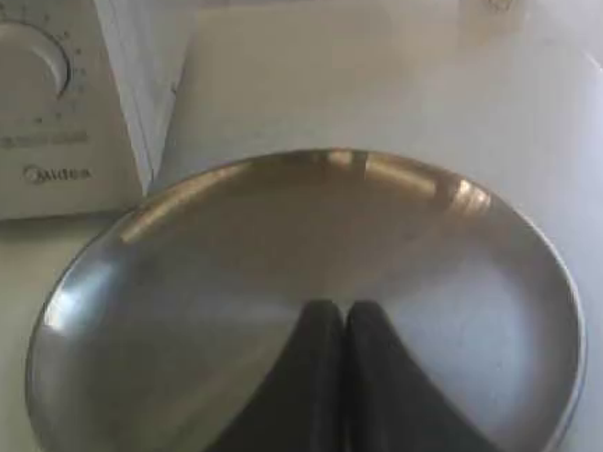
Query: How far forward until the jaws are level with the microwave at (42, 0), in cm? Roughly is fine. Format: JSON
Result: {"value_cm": 21}
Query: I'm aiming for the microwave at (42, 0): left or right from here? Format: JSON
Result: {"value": "left"}
